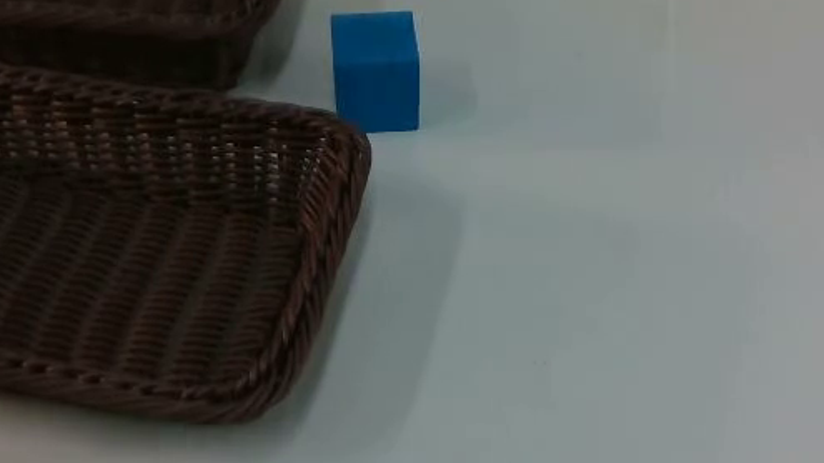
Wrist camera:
[request] check: width of the blue cube < 3.1 cm? (Y/N)
[reply] N
